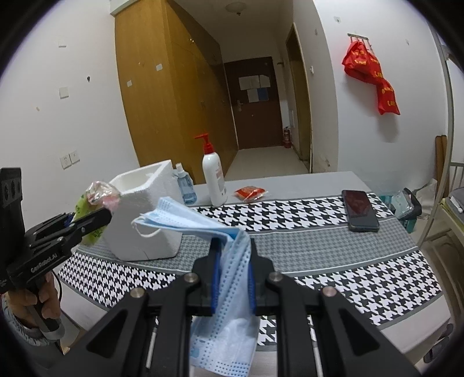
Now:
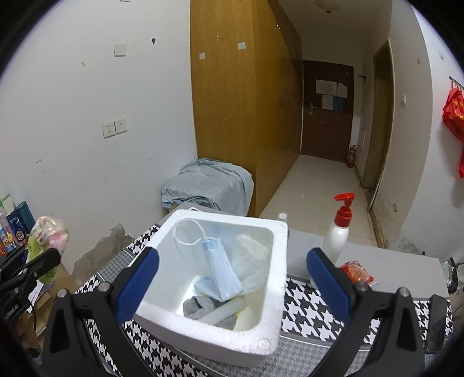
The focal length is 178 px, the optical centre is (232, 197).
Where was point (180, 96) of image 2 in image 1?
[116, 122]
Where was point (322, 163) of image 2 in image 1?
[260, 151]
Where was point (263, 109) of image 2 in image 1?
[186, 116]
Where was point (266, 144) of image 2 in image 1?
[196, 145]
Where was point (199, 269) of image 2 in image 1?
hidden
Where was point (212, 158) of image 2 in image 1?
hidden
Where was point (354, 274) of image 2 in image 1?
[245, 190]
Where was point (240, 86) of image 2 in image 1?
[162, 101]
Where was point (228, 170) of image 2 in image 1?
hidden
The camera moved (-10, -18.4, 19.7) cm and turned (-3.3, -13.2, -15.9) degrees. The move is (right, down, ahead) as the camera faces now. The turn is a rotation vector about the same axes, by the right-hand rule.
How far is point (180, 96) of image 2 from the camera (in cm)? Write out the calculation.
Match in image 1: (116, 122)
Lens distortion: too large to triangulate
Depth by eye ≈ 124.0 cm
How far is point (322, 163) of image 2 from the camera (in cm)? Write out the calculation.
Match in image 1: (260, 151)
Lens distortion: too large to triangulate
Depth by eye ≈ 311.9 cm
